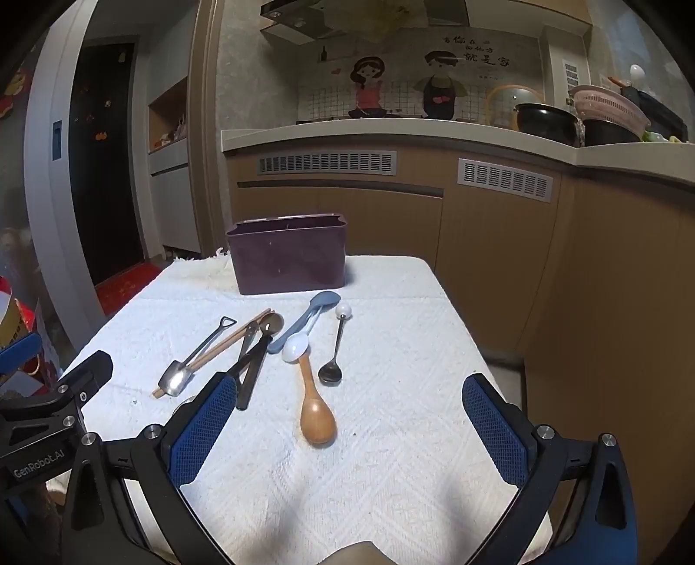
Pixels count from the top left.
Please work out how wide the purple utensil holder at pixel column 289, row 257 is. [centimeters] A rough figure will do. Somewhere near 18 centimeters.
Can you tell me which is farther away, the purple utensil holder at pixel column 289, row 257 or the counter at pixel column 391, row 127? The counter, I'd say.
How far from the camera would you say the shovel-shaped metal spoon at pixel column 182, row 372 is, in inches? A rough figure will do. It's 10 inches away.
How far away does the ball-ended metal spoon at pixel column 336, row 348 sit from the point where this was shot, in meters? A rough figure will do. It's roughly 0.31 meters from the lens.
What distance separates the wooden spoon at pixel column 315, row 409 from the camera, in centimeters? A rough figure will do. Looks like 22 centimeters.
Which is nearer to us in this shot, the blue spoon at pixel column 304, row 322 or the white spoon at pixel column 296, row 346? The white spoon is nearer the lens.
